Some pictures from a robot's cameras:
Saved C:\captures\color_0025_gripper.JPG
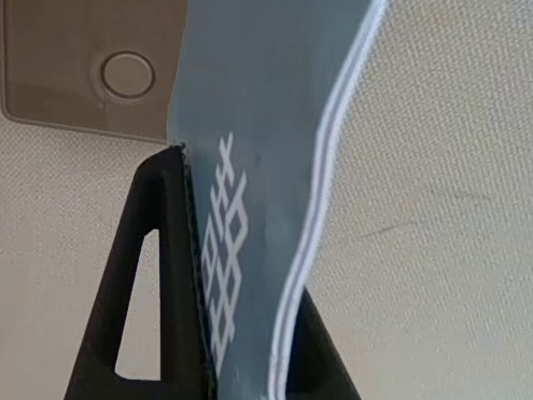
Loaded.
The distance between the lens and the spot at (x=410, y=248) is 0.24m.
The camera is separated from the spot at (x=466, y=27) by 0.20m.
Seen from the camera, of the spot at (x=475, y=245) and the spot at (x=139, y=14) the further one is the spot at (x=475, y=245).
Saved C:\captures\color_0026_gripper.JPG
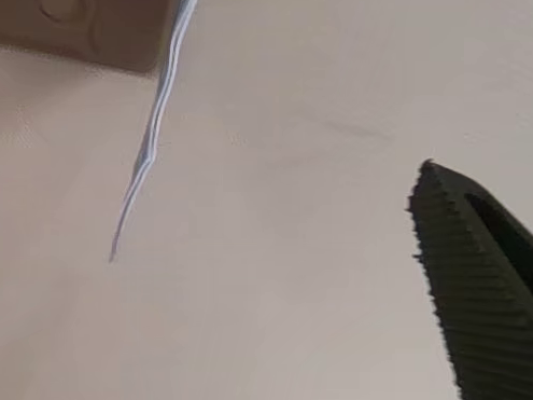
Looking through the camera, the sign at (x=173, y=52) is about 0.24m away.
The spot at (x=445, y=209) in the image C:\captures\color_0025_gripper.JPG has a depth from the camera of 0.23m.
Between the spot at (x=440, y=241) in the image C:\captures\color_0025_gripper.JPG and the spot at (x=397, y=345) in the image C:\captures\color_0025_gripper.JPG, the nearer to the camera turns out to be the spot at (x=440, y=241) in the image C:\captures\color_0025_gripper.JPG.
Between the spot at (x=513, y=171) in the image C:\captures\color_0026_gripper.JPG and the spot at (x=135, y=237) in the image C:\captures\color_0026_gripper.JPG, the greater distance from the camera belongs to the spot at (x=135, y=237) in the image C:\captures\color_0026_gripper.JPG.
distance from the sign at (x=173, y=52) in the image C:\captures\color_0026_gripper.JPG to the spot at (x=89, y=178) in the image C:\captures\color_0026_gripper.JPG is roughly 0.07m
